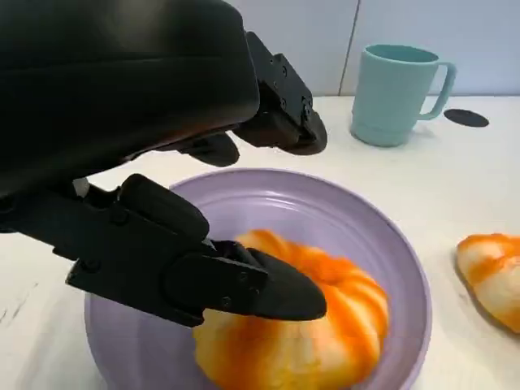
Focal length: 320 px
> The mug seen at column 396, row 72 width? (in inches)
3.9 in
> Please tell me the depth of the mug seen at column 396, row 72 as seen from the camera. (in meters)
0.299 m
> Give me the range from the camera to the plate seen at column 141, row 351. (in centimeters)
16.4 cm
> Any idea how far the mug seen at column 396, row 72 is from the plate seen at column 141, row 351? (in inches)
11.9 in
